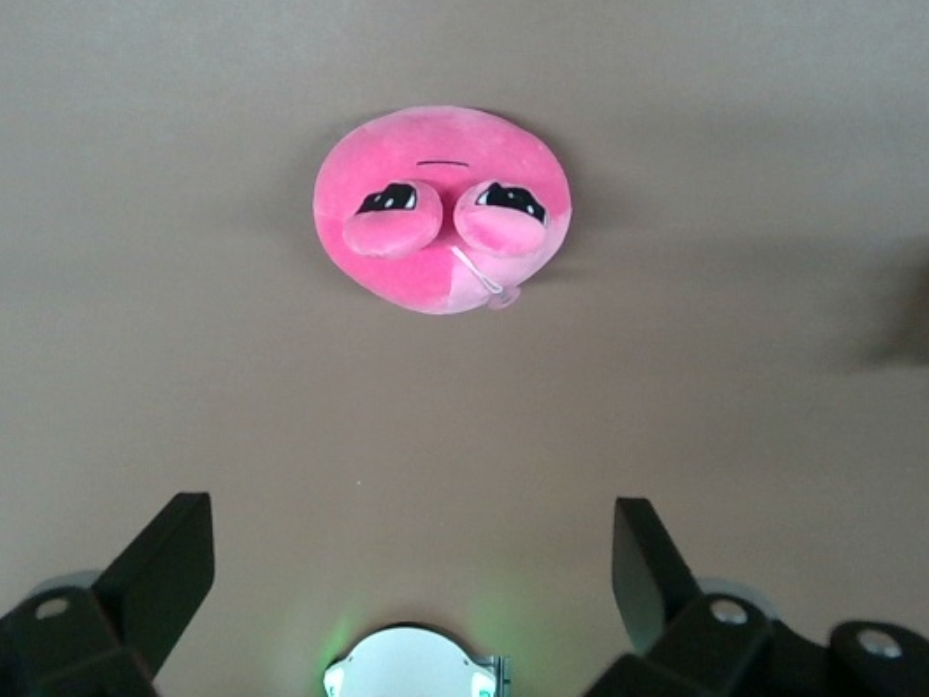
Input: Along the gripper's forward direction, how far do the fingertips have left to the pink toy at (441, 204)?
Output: Approx. 27.7cm
